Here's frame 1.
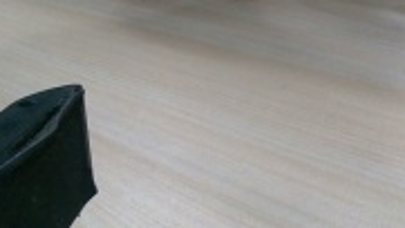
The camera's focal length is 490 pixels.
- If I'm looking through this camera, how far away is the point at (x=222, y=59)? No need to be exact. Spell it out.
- Eleven inches.
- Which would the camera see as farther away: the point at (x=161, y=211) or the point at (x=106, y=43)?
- The point at (x=106, y=43).
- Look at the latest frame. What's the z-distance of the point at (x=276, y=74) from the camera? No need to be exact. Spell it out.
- Ten inches.
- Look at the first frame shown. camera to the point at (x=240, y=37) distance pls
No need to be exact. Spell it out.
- Eleven inches.
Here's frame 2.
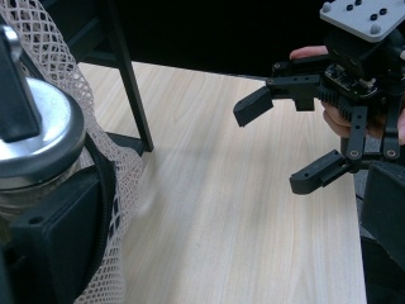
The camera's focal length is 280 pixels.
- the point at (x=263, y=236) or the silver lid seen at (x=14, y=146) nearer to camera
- The silver lid seen at (x=14, y=146).
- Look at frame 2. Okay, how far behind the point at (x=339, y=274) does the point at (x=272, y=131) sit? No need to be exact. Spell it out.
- Five inches.
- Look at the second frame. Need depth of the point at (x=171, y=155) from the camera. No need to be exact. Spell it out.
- Fifteen inches.
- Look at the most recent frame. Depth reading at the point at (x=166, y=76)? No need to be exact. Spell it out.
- Nineteen inches.
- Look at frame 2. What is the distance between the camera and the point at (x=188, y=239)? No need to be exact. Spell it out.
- Twelve inches.
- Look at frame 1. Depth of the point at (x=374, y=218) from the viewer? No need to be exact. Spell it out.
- Seven inches.
